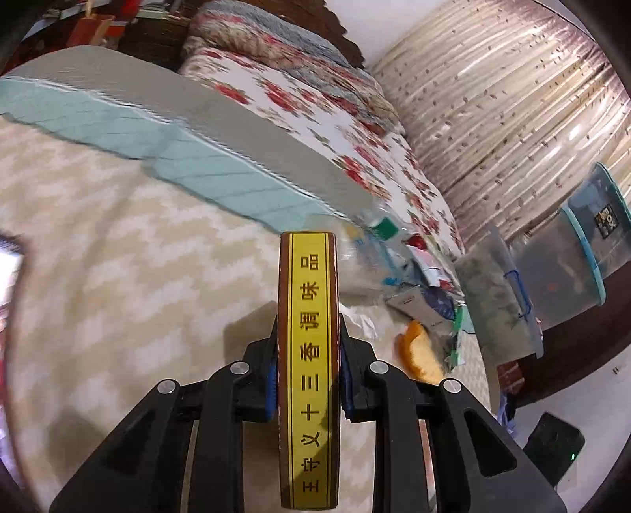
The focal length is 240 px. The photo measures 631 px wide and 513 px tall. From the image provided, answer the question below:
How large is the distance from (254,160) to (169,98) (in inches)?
5.75

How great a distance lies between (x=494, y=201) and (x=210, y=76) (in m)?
1.490

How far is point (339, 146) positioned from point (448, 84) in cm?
137.5

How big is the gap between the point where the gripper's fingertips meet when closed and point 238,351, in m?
0.045

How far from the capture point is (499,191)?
3.411ft

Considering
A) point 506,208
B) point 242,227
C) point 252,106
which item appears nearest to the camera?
point 242,227

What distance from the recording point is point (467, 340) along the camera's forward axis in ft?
1.479

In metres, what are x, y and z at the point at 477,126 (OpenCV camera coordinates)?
(1.087, -0.898, 1.089)

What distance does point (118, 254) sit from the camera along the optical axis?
10.8 cm

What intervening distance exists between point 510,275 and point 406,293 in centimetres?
58.3

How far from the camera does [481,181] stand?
1129 mm

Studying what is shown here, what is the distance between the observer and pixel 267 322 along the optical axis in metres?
0.158

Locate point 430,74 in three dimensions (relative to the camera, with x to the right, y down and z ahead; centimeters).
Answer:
(95.0, -149.0, 126.9)

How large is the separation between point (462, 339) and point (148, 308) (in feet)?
1.772

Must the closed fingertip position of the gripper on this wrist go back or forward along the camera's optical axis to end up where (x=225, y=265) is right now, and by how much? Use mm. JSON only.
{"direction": "forward", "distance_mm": 28}

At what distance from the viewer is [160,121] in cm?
17.6

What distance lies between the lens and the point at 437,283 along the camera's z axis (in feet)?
0.786

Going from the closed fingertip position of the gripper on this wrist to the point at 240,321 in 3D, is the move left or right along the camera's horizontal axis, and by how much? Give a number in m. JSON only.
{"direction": "left", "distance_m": 0.043}

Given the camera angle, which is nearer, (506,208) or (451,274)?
(451,274)

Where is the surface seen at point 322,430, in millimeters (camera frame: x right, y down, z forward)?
(5, 63, 77)

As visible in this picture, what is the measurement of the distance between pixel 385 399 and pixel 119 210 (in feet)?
0.572

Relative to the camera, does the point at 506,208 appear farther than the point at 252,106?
Yes

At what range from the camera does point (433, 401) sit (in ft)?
0.219

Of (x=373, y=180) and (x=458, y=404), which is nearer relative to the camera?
(x=458, y=404)

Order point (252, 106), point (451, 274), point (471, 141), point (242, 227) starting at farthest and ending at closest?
1. point (471, 141)
2. point (252, 106)
3. point (451, 274)
4. point (242, 227)

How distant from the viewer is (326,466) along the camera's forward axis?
7.1 cm

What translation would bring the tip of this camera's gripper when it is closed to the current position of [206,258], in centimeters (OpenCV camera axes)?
(-6.8, -3.9, 2.0)
